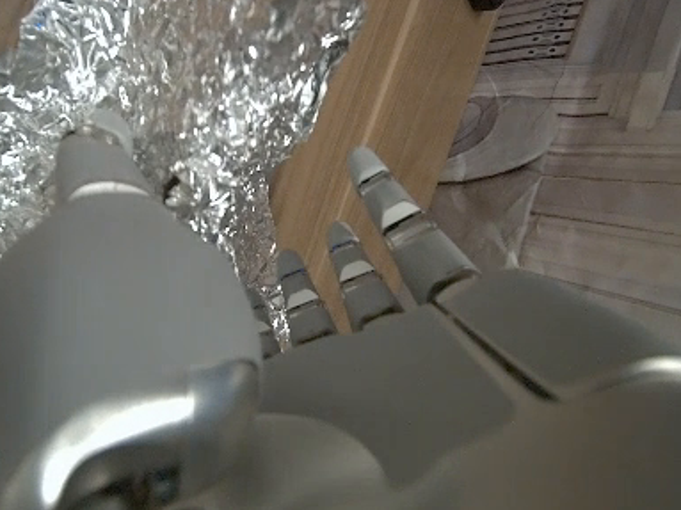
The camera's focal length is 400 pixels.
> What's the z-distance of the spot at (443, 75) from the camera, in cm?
approximately 41.4 cm
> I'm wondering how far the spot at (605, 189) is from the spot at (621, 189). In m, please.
approximately 0.011 m
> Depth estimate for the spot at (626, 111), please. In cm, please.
approximately 39.6 cm
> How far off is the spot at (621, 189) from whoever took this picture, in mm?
approximately 380 mm
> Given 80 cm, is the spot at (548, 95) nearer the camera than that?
yes
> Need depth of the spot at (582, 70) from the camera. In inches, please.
approximately 16.9 in
